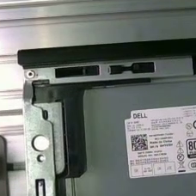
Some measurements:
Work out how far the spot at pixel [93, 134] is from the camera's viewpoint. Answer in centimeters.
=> 21.6 cm
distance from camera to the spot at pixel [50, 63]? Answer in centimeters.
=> 21.0 cm
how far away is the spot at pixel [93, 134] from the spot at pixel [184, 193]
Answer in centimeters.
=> 6.9 cm
